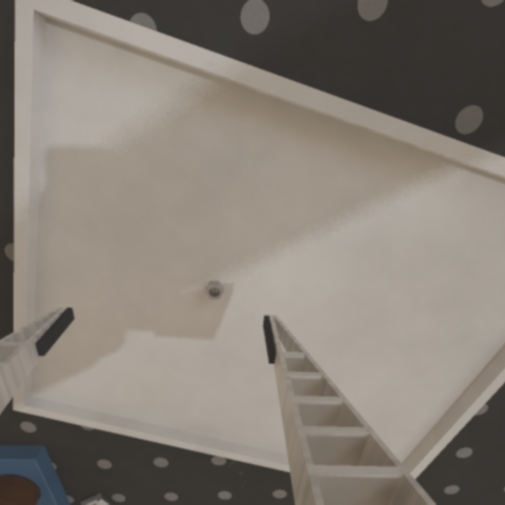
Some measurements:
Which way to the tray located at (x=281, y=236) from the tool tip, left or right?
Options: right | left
right
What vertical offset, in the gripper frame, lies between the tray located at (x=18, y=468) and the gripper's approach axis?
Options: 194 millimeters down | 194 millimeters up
194 millimeters down
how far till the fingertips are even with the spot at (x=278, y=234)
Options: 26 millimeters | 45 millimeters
45 millimeters
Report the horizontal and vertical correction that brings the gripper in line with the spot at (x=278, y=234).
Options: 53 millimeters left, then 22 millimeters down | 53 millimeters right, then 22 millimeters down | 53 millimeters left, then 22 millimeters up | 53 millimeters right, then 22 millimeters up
53 millimeters right, then 22 millimeters up
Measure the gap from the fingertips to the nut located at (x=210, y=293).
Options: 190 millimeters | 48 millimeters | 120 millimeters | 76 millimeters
48 millimeters
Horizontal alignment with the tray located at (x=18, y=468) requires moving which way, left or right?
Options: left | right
left
